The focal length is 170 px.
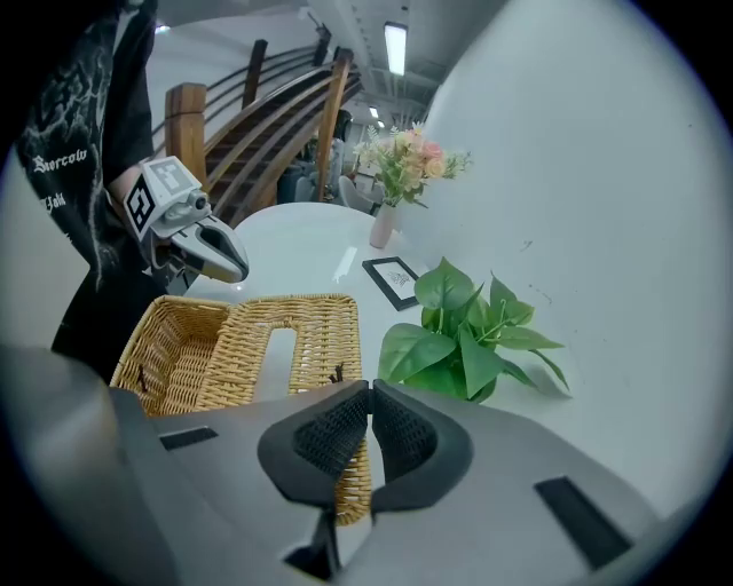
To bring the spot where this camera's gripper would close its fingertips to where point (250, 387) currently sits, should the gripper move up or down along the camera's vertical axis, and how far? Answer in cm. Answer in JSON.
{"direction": "down", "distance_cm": 3.4}

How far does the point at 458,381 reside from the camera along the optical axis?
0.122 meters

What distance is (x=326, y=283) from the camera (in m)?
0.368

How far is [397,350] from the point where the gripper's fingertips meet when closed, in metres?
0.032

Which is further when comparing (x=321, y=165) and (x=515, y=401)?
(x=321, y=165)

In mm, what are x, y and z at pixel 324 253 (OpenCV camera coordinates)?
(-118, -108, 439)

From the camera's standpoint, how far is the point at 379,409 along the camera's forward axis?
0.094 m

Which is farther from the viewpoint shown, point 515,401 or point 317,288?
point 317,288

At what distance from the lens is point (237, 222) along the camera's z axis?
126.5cm

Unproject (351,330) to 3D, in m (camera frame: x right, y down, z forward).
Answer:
(-0.017, 0.032, 0.155)

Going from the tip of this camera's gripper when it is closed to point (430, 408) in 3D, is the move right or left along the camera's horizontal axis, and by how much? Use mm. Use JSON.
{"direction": "right", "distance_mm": 34}

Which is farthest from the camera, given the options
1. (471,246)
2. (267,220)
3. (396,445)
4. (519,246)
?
(267,220)

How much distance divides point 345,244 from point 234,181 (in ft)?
4.187

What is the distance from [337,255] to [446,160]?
333mm

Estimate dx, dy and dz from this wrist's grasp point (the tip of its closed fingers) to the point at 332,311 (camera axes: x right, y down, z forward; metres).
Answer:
(-0.030, -0.036, 0.064)

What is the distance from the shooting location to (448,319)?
0.172 meters

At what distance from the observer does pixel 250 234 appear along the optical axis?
425mm

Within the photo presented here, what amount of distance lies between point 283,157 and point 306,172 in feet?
1.307

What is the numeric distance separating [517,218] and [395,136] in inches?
11.54

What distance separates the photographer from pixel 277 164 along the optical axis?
59.21 inches

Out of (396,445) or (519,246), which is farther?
(519,246)

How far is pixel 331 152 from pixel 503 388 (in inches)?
159.49

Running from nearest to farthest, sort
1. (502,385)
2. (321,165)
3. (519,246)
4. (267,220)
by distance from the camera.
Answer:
(502,385) < (519,246) < (267,220) < (321,165)

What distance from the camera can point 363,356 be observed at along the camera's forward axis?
0.893 ft

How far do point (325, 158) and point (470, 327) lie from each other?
3.402 meters

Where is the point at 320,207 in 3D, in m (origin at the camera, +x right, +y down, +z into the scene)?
(-0.205, -0.360, 0.658)

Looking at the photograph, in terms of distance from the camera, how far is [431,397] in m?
0.080
